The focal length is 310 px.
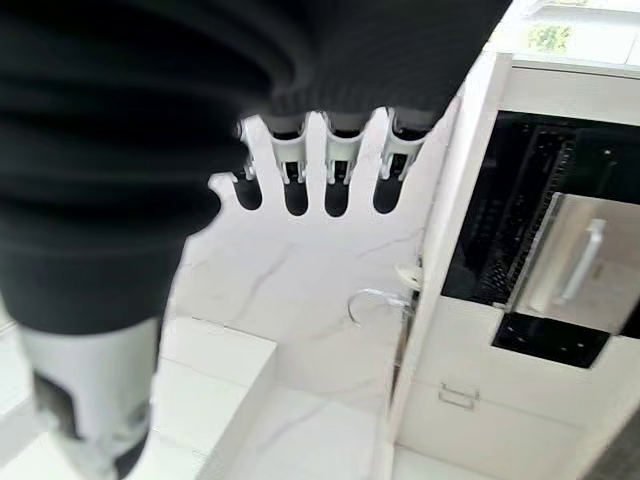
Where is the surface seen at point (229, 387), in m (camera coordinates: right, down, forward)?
(-0.259, 0.454, 1.087)

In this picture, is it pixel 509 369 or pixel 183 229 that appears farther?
pixel 509 369

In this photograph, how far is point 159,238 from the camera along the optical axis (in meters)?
0.06

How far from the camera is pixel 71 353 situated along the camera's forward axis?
0.06 meters

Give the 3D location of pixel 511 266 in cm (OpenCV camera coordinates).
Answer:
(46.1, 2.5, 70.8)

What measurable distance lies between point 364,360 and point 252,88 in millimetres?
1307

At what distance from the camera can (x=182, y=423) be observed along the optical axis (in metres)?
0.96

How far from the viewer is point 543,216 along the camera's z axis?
0.64m

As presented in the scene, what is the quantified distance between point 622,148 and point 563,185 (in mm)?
102

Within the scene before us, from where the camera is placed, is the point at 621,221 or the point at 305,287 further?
the point at 305,287

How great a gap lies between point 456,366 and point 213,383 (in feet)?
2.58

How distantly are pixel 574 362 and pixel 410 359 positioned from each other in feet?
1.24

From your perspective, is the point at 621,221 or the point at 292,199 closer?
the point at 292,199

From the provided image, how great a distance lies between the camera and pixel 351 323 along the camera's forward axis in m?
1.21

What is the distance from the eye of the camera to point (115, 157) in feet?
0.17

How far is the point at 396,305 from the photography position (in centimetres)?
112.8

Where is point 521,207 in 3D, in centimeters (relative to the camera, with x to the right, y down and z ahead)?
(44.4, -9.8, 65.0)

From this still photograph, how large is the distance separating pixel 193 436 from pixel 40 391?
1.04m

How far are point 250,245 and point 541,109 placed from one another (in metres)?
0.91

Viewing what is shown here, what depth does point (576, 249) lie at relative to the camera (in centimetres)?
62.4

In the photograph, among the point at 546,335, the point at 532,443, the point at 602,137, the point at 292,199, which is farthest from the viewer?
the point at 532,443

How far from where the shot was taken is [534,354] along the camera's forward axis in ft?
2.54

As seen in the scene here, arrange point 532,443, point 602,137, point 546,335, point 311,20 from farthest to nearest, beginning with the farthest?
point 532,443, point 546,335, point 602,137, point 311,20
